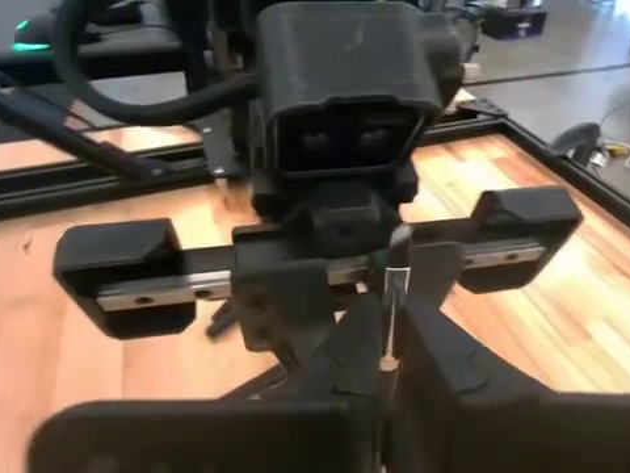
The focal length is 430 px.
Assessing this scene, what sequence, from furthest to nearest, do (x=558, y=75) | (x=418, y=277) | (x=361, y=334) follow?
(x=558, y=75), (x=418, y=277), (x=361, y=334)

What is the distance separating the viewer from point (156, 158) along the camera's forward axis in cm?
53.2

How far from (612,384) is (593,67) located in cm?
390.1

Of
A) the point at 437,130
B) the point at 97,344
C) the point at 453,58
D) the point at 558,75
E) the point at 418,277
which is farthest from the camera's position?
the point at 558,75

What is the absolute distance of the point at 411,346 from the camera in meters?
0.084

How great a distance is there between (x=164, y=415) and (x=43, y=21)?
85.6 centimetres

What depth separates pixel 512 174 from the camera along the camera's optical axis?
53.2 centimetres

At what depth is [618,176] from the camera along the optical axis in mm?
2091

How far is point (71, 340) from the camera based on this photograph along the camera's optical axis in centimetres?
35.4

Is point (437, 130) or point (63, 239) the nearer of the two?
point (63, 239)

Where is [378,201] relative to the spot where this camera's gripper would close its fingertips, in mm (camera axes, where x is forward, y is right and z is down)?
(40, 4, -31)

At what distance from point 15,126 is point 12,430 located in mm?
271

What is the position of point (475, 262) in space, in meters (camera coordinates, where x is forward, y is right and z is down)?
(0.160, 0.062, 0.010)

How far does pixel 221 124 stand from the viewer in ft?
1.909

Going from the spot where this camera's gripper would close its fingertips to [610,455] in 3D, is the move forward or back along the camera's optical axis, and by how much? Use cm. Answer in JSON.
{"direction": "back", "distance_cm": 7.3}

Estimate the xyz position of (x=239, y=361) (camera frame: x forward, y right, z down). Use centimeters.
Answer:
(33.5, -5.8, 9.7)

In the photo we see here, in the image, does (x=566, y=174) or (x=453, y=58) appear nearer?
(x=453, y=58)

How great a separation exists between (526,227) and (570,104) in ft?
10.563

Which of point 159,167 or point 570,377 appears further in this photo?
point 159,167

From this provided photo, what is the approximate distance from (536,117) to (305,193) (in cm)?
294.2

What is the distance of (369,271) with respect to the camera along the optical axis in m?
0.148

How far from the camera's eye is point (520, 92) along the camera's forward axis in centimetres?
291.8

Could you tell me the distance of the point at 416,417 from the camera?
3.18 inches

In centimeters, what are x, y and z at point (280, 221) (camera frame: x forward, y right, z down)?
(15.4, -1.2, -0.5)

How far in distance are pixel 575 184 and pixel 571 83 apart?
3.173 meters

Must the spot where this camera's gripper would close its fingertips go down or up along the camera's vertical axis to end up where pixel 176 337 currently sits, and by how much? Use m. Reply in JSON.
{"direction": "down", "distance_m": 0.063}

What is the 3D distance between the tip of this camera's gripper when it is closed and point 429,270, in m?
0.040
